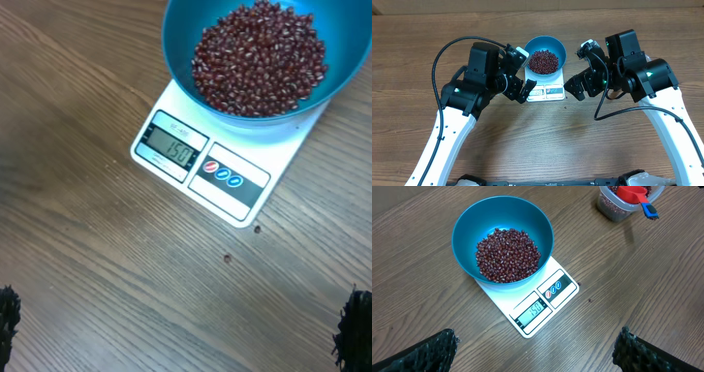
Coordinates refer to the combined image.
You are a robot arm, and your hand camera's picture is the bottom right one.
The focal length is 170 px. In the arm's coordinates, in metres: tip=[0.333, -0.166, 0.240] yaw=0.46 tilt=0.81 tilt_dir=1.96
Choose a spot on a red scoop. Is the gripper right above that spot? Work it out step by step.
Red scoop: at (633, 194)
Where the gripper would land: (528, 340)
Error right in the image ≈ 0.226 m
Error up in the image ≈ 0.309 m
Image right, in the arm's axes = (cos(yaw), sin(yaw)) = (cos(0.46), sin(0.46)) = (0.896, 0.444)
Image up, in the arm's axes = (-sin(yaw), cos(yaw)) = (-0.444, 0.896)
Move = error right × image right + error up × image up = 0.226 × (0.896, 0.444) + 0.309 × (-0.444, 0.896) = (0.065, 0.377) m
Goal = tip + move = (0.333, -0.166) + (0.065, 0.377) = (0.398, 0.211) m
Length of the move = √(0.065² + 0.377²) = 0.383 m
Lined up (within 0.02 m)? 0.383 ≥ 0.02, so no
